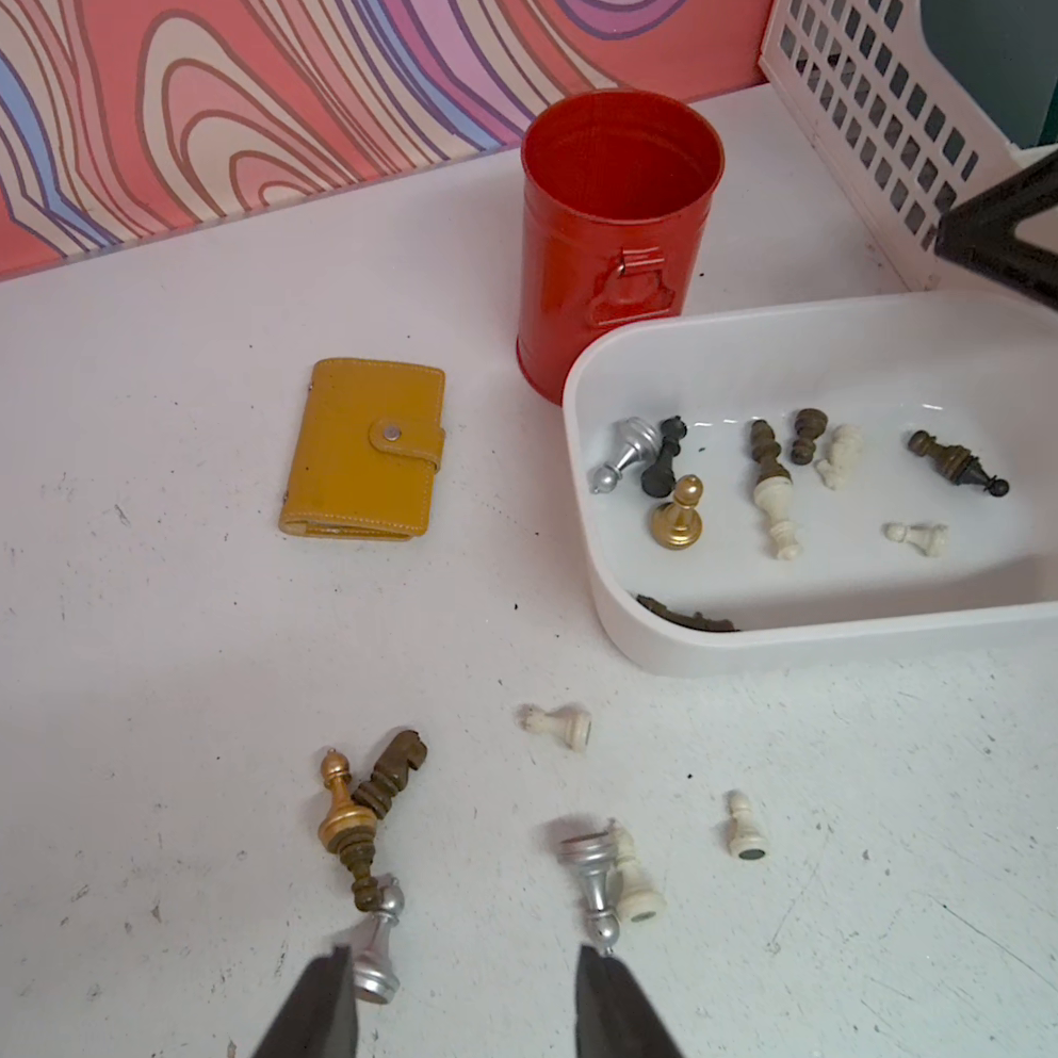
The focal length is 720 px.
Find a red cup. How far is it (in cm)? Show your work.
Location: (618, 229)
Edge pixels: (524, 245), (699, 249)
Apparent size = √((699 - 524)² + (249 - 245)²) = 175 px
Real size ≈ 8.2 cm
Distance from the camera = focal length · real size / apparent size = 720 · 8.2 / 175 = 33.7 cm
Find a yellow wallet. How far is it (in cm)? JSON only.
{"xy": [361, 453], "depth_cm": 38.5}
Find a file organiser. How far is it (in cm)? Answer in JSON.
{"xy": [872, 95], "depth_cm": 46.0}
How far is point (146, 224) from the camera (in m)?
0.520
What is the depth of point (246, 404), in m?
0.428
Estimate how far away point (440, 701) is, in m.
0.339
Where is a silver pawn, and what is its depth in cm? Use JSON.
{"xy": [374, 966], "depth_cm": 27.6}
